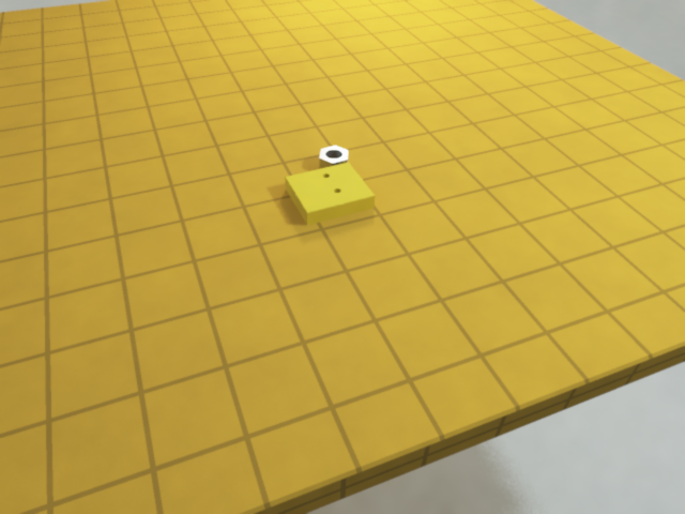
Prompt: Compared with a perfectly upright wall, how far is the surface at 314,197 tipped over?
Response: 90 deg

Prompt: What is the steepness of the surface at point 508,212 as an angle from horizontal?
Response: 0 deg

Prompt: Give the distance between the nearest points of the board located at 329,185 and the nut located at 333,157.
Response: 0.4 cm

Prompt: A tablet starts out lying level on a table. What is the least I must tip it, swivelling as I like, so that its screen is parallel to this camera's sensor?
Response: 47 deg

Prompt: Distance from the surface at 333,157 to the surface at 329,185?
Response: 6.0 cm

